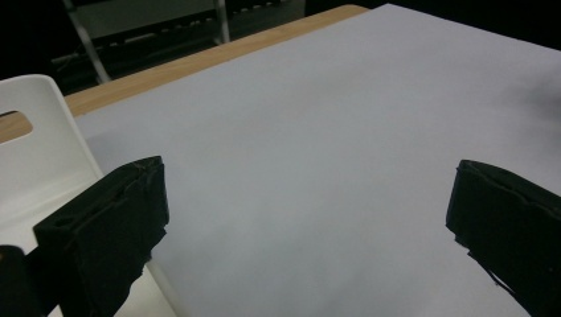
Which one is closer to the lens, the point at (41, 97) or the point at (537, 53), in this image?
The point at (41, 97).

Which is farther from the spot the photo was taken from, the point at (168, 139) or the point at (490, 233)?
The point at (168, 139).

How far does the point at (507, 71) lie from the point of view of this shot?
39.7 centimetres.

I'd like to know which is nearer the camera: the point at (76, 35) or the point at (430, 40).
The point at (430, 40).

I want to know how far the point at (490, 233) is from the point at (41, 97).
27.3 centimetres.

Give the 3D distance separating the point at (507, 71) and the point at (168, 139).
45.6 centimetres.

